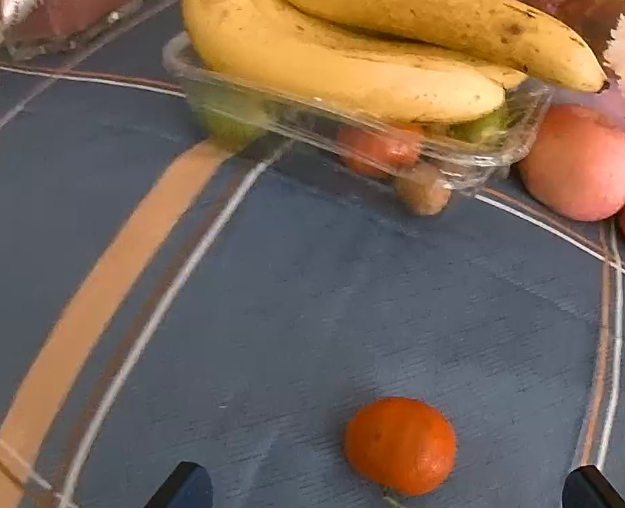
Relative to the camera, pixel x=180, y=173 is deeper than pixel x=34, y=401 by 2.9 inches.
The distance between the lens and pixel x=102, y=275 is 7.1 inches.
From where the picture was taken, pixel x=289, y=237 is about 7.6 inches away.
The estimated distance from pixel x=289, y=237 to pixel x=507, y=334 is 4.2 inches.
In camera coordinates, pixel x=507, y=334 has a depth of 6.7 inches.
Between pixel x=469, y=352 and pixel x=102, y=275, the distance is 6.6 inches.
The estimated depth of pixel x=516, y=380 from the camera is 6.2 inches.
